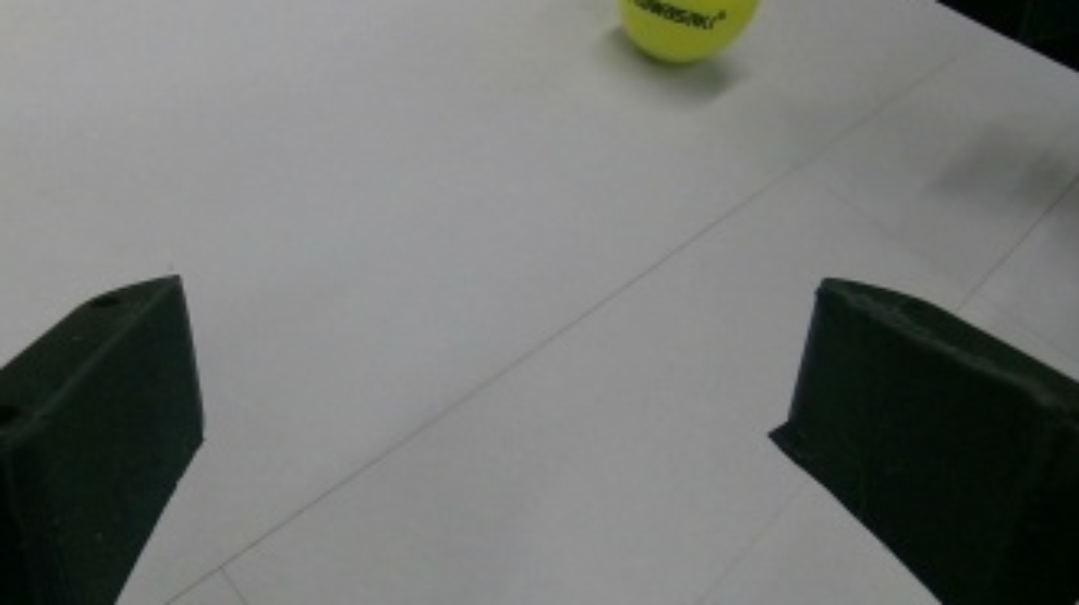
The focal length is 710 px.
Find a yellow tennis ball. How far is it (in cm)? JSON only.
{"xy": [665, 31], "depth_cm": 33.7}
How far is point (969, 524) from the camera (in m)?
0.072
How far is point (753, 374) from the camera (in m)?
0.255
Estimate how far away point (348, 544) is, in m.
0.195
